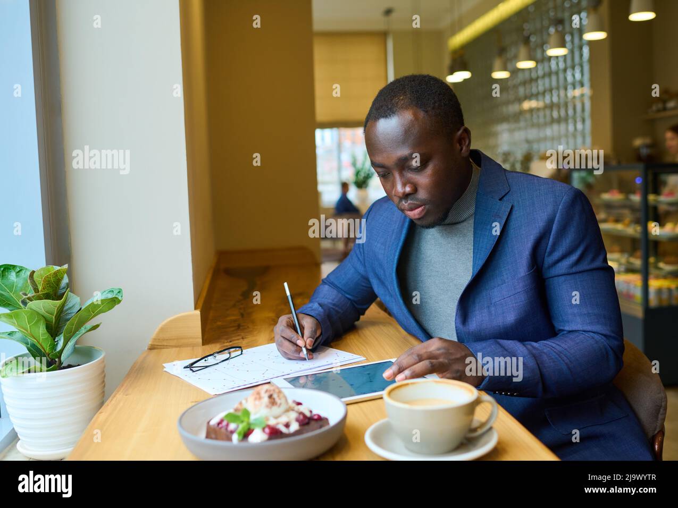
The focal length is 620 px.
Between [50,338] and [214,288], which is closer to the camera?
[50,338]

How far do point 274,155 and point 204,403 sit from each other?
2823 millimetres

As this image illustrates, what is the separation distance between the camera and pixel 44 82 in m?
1.59

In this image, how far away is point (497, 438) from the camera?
878 millimetres

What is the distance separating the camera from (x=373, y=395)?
1.13m

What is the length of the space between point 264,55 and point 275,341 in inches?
98.7

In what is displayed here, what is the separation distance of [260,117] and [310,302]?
215 cm

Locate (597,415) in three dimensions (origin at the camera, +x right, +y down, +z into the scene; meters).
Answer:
(0.56, 0.35, 1.34)

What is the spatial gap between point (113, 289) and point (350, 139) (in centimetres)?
926

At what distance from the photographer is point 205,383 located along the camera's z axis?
1.25 m

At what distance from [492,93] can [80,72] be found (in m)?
8.36

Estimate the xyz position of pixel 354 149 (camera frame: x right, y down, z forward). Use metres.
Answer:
(0.26, -1.75, 10.43)

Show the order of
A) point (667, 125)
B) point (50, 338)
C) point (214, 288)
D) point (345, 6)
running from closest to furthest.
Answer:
point (50, 338) < point (214, 288) < point (667, 125) < point (345, 6)

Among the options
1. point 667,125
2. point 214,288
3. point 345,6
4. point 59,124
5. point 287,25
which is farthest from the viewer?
point 345,6

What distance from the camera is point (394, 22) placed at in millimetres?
9878

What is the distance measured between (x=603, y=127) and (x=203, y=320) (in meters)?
6.23

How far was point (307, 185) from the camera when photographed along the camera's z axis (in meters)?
3.72

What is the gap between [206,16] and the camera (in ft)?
11.5

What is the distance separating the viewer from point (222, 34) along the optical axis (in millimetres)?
3557

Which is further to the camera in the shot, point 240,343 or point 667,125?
point 667,125

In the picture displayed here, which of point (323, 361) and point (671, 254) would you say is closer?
point (323, 361)

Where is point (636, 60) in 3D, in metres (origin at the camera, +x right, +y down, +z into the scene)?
(3.20, -2.09, 6.70)

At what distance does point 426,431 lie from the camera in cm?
80
